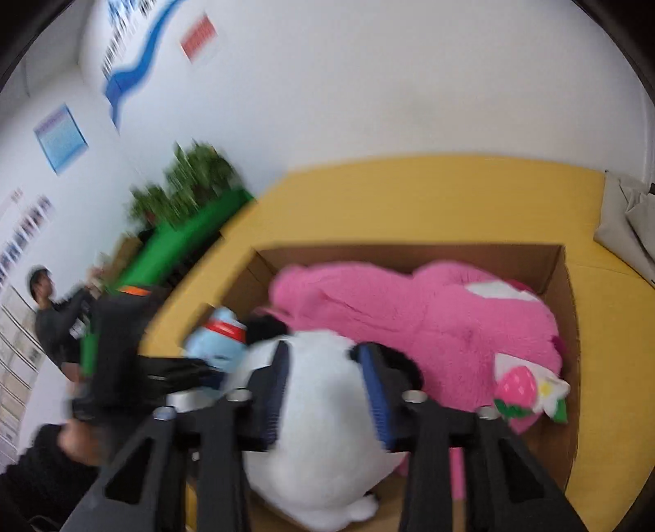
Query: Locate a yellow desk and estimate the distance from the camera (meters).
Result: 409,197, 0.43 metres
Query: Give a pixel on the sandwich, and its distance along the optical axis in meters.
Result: No sandwich in view, so I can't say.
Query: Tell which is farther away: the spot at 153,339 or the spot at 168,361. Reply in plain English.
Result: The spot at 153,339 is further.
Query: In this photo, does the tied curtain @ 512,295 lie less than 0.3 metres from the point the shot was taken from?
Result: I can't answer that: there isn't a tied curtain in the photo.
